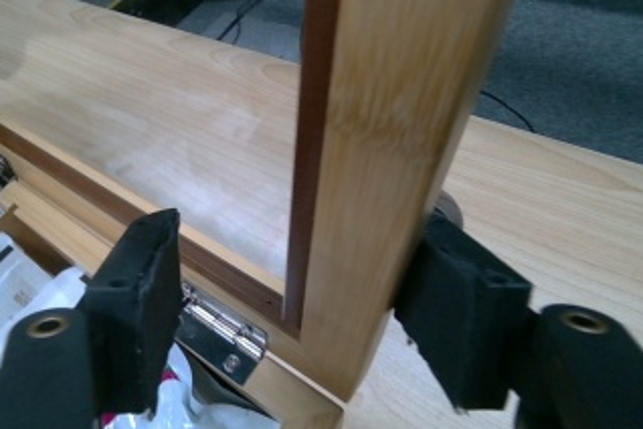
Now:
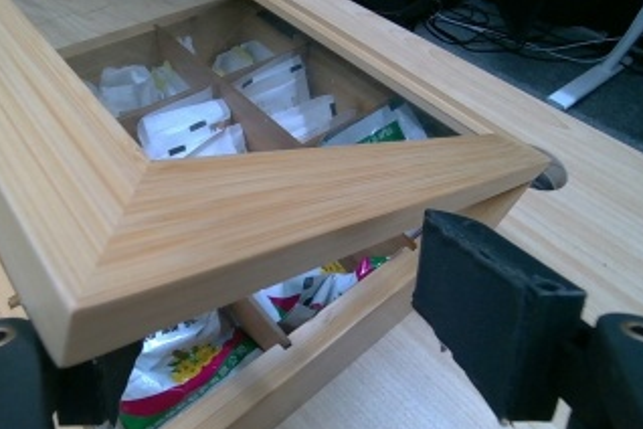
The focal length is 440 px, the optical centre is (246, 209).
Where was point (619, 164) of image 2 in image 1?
[528, 172]
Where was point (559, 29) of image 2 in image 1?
out of view
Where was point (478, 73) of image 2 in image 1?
hidden
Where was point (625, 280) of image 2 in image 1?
hidden
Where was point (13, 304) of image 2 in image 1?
out of view
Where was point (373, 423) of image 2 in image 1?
out of view
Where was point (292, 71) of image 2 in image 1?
out of view
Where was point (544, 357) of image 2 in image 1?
on the gripper
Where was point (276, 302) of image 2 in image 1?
out of view
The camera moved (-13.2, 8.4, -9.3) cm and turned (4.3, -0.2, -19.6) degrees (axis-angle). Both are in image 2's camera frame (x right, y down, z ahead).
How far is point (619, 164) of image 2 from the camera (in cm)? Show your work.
In image 1: (528, 172)
Lens distortion: small
Corrected for the turn = (528, 172) rotated by (-4.3, 0.2, 19.6) degrees = (522, 302)
Disparity in y = 302 − 164 = 138 px
Pixels from centre = 302 − 209 = 93 px
Depth = (focal length × move down − pixels from centre × move ahead) / disparity = (440 × 8.4 − 93 × (-9.3)) / 138 = (3696 − (-864.9)) / 138 = 4560.9 / 138 = 33.0 cm
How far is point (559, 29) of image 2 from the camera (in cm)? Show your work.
In image 1: out of view, so can't triangulate
Depth by eye ≈ 174.3 cm
